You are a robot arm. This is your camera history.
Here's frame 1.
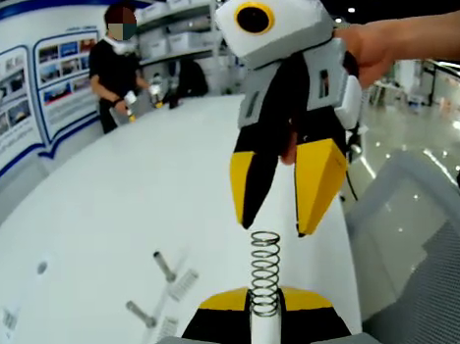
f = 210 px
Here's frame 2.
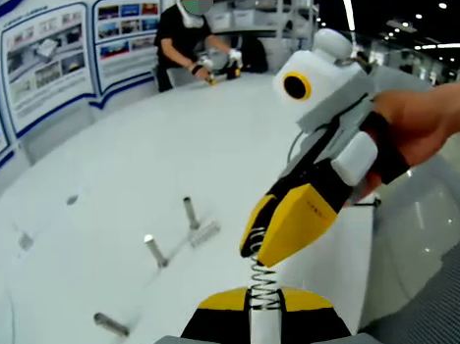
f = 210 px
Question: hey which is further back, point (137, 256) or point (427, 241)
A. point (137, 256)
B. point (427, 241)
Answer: A

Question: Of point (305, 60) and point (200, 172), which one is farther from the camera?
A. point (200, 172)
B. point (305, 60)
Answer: A

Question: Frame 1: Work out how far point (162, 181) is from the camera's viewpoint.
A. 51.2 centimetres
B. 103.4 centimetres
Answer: A

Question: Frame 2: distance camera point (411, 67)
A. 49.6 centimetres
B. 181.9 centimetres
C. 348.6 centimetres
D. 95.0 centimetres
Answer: C

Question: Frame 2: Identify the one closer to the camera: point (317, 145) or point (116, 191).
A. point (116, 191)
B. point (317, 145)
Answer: B

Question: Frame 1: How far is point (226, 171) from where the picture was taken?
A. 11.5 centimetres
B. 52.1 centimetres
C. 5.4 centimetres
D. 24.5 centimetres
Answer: B

